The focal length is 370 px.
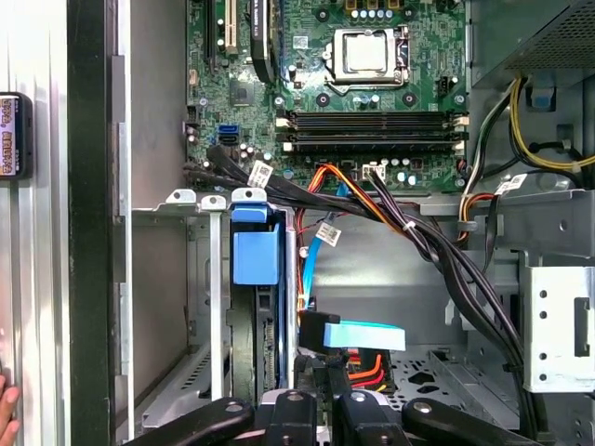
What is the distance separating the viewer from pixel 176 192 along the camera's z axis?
18.3 centimetres

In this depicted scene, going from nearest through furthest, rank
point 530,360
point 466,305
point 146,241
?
1. point 530,360
2. point 466,305
3. point 146,241

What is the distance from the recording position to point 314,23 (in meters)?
0.320

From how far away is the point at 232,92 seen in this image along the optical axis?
0.321 metres

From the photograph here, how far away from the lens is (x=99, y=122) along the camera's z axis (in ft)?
0.544

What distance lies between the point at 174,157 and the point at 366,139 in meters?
0.158

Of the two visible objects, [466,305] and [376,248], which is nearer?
[466,305]

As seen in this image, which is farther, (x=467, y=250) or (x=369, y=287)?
(x=369, y=287)

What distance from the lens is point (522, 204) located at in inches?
9.22

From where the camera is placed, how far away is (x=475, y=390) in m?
0.257

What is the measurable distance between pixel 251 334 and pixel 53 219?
0.883ft

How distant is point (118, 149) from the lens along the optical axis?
0.565 feet

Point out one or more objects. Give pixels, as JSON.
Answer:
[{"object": "blue flat cable", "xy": [368, 334]}]

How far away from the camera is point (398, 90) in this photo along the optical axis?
0.318m

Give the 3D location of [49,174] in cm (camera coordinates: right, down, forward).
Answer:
(-23.5, -5.0, 34.6)

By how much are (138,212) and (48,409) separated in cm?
28.7

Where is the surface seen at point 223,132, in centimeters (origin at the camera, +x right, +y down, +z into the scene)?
(-6.4, -8.2, 31.6)

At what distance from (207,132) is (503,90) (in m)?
0.265
